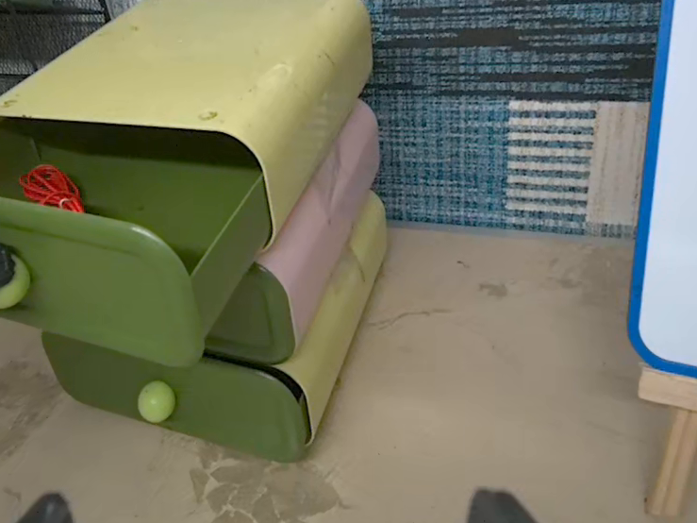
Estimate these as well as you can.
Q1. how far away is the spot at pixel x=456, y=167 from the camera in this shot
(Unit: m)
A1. 0.618 metres

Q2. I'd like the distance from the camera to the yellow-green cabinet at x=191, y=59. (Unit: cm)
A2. 37.1 centimetres

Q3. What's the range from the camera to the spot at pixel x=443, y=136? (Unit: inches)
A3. 23.8 inches

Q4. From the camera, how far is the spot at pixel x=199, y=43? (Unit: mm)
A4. 388 millimetres

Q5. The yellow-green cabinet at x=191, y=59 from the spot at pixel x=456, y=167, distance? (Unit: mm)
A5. 316 millimetres

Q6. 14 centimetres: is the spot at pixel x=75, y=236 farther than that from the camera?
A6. yes

